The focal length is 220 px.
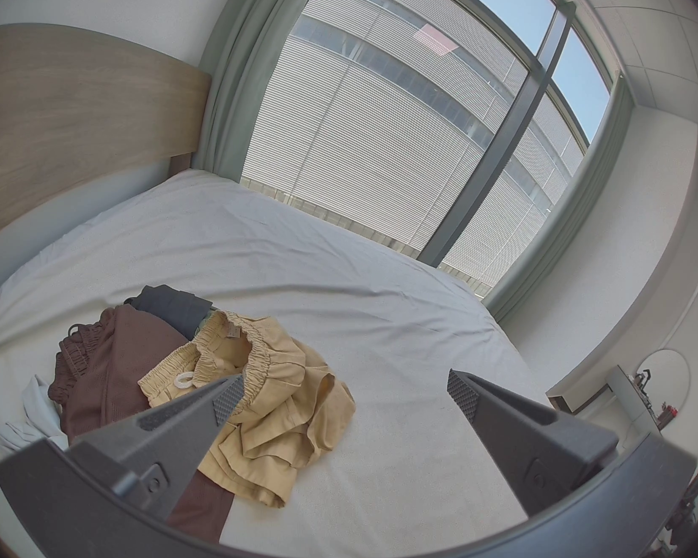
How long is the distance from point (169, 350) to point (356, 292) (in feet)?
1.862

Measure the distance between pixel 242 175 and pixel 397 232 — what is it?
105.5 centimetres

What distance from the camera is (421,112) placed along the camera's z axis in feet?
3.393

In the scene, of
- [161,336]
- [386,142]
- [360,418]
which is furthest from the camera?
[386,142]

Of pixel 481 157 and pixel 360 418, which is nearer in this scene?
pixel 360 418

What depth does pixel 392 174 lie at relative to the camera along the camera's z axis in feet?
4.064

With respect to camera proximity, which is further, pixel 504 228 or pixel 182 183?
pixel 504 228

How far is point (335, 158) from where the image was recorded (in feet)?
3.734

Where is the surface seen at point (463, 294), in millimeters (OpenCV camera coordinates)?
(746, 108, 1340)

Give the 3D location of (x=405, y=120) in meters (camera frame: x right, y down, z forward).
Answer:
(0.330, -0.899, 1.054)

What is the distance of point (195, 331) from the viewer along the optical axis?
32.1cm

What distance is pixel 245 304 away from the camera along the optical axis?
0.470 m

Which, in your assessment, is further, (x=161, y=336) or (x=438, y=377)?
(x=438, y=377)

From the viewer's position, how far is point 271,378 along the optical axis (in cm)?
26.7

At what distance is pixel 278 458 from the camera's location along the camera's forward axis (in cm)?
24.6

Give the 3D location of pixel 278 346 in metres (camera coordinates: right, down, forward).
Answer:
(-0.108, 0.104, 0.321)

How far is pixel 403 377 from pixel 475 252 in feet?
4.535

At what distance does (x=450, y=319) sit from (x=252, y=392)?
0.899 meters

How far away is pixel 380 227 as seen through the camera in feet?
4.746

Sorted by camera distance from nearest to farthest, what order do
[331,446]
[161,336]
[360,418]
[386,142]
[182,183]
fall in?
[161,336], [331,446], [360,418], [182,183], [386,142]

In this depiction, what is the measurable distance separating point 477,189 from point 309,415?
1528 mm

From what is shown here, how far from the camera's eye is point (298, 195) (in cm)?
123.0

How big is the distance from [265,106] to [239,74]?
24.1 centimetres
